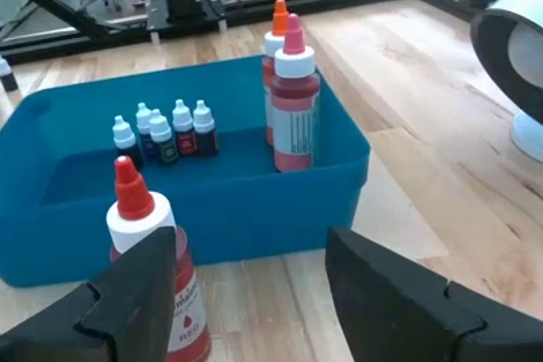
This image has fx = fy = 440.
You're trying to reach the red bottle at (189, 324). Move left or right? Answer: Left, as far as I can tell.
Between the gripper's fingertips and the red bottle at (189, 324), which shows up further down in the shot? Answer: In the shot, the red bottle at (189, 324) appears further down.
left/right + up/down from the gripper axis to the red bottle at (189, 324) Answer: Move 0.02 metres to the left and 0.09 metres down.
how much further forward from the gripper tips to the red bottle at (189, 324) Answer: The red bottle at (189, 324) is 0.07 metres ahead.
